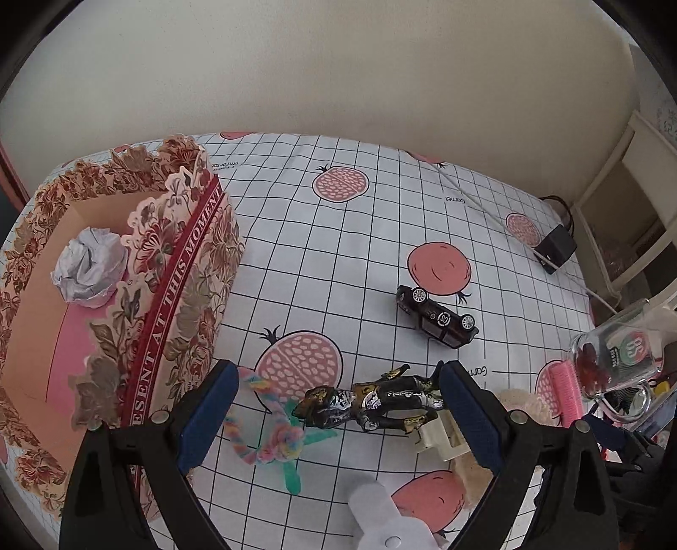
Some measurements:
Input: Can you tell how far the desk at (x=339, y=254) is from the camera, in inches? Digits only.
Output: 9.3
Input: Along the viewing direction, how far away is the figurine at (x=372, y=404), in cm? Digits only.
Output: 14.5
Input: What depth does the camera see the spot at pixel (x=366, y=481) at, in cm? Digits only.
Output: 14.9
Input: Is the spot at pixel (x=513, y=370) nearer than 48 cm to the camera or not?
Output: Yes.
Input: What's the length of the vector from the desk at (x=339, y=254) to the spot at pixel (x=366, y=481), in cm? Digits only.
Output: 19.2
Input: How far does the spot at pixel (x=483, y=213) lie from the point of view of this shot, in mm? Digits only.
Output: 287
